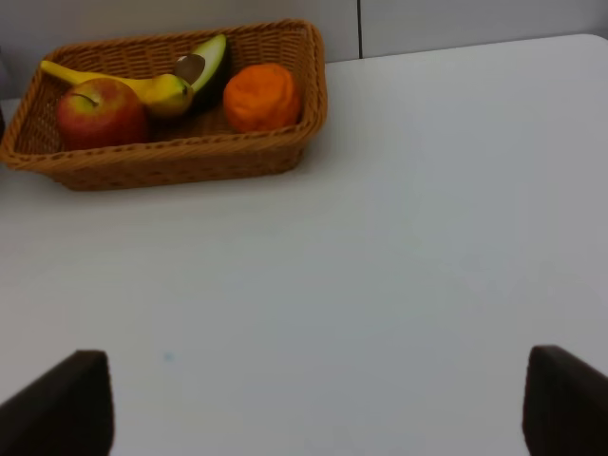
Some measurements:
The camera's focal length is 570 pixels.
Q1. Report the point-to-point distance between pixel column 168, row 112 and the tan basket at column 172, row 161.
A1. 2.7 in

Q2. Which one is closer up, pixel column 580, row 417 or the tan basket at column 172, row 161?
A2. pixel column 580, row 417

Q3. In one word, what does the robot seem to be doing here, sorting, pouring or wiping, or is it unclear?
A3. Unclear

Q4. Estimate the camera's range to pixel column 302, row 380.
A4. 15.8 in

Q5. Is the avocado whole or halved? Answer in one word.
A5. Halved

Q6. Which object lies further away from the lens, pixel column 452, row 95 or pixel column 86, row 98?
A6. pixel column 452, row 95

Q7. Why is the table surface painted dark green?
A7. The table surface isn't dark green; it's a plain whitish colour.

